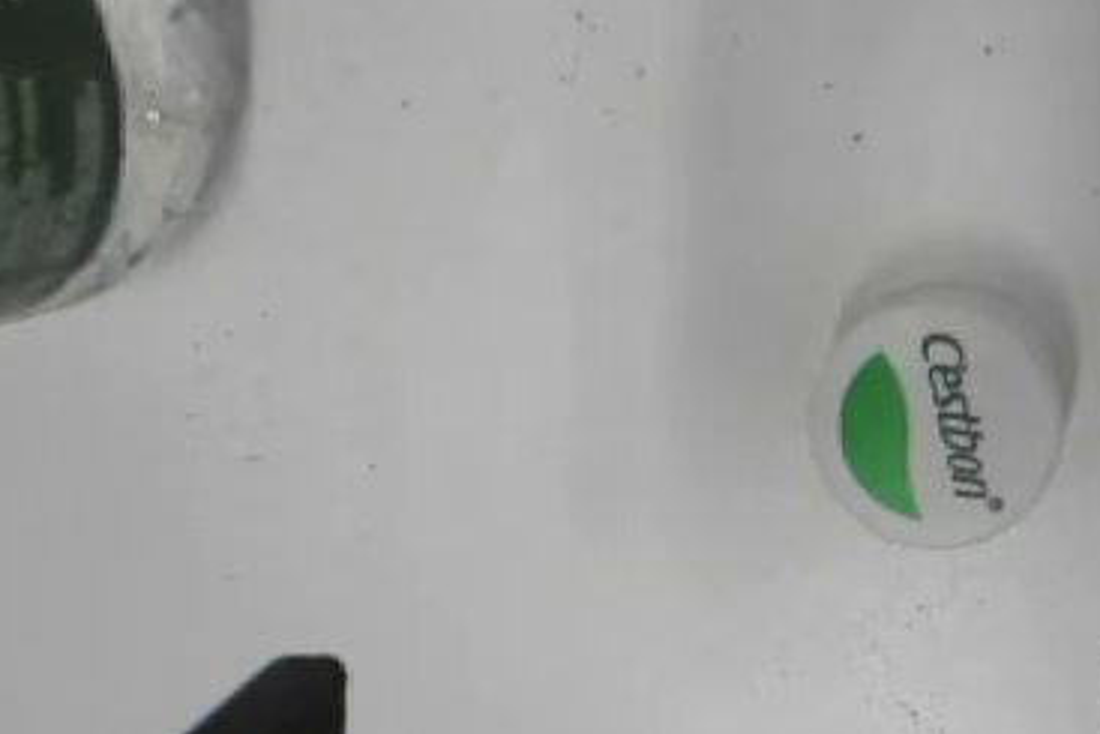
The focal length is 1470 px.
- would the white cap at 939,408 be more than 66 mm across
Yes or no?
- No
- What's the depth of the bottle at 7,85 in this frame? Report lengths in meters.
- 0.157 m from the camera.
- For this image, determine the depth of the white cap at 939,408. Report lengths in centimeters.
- 17.2 cm.
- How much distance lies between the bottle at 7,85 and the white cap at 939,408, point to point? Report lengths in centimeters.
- approx 10.7 cm
